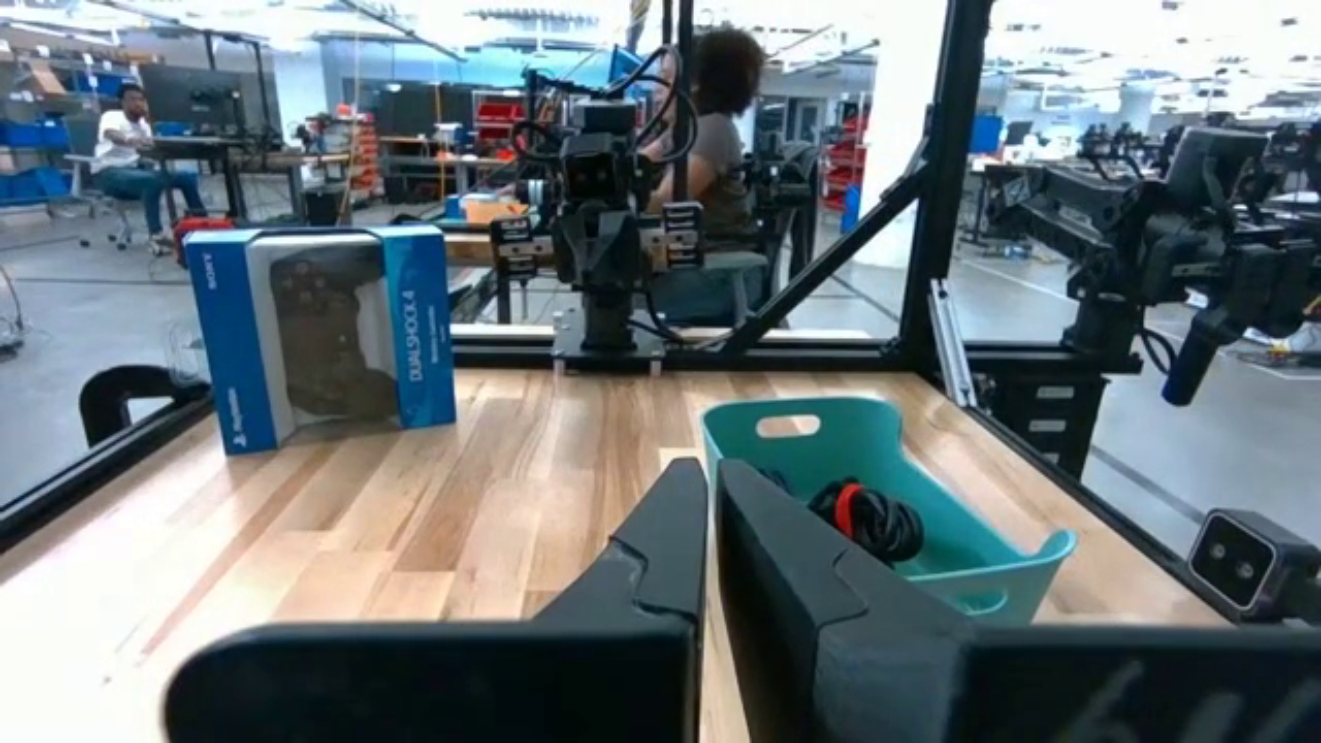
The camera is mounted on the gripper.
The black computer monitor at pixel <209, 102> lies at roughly 164 inches from the camera.
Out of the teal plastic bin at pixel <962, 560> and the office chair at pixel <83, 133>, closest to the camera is the teal plastic bin.
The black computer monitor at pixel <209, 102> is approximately 14 inches in width.
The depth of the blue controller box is 21 inches.
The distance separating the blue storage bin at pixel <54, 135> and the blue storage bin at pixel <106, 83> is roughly 19 inches.
